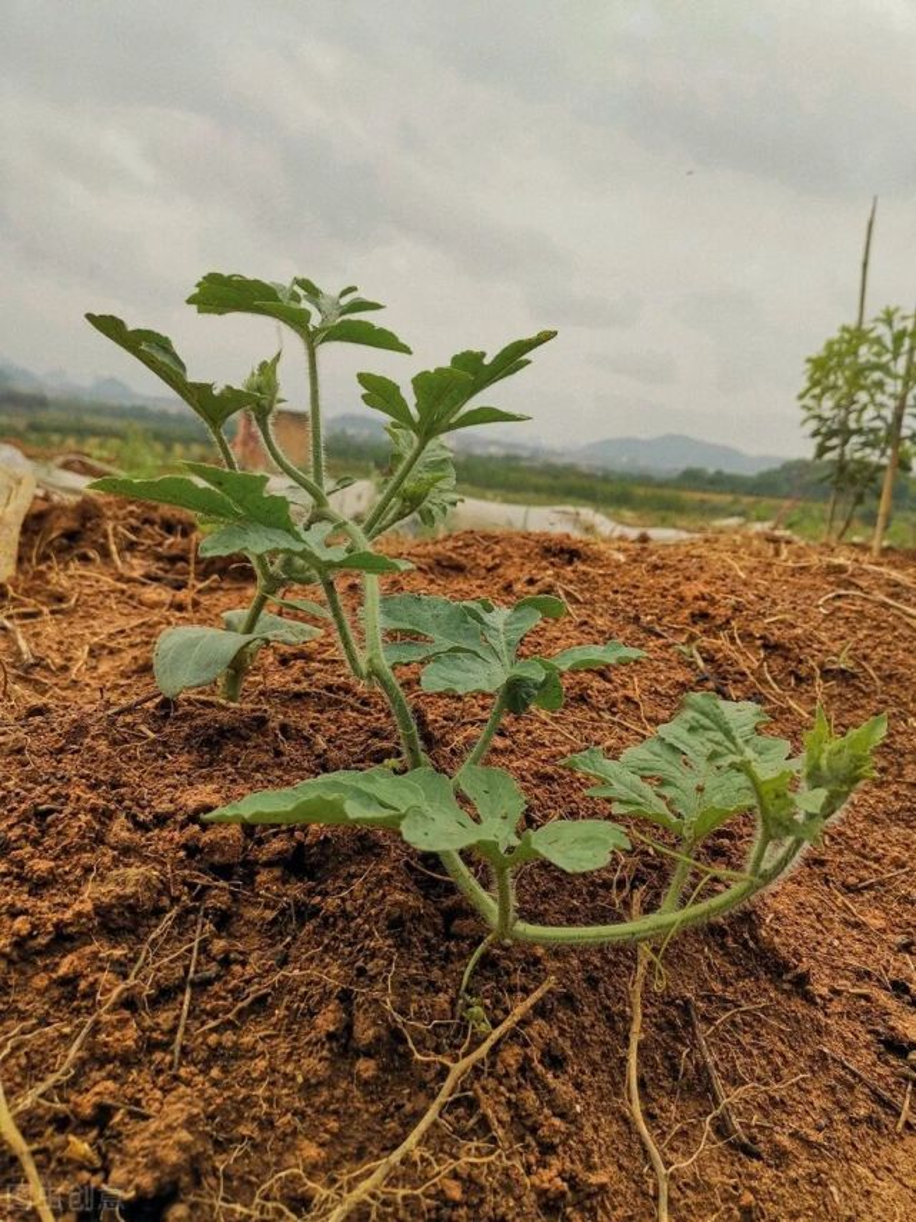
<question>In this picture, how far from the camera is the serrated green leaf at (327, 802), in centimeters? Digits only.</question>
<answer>28.8</answer>
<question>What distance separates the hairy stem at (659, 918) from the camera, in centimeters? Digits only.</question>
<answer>34.4</answer>
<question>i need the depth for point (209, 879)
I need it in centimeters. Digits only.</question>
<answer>35.9</answer>
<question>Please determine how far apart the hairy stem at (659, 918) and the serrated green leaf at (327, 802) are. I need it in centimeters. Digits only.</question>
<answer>11.7</answer>
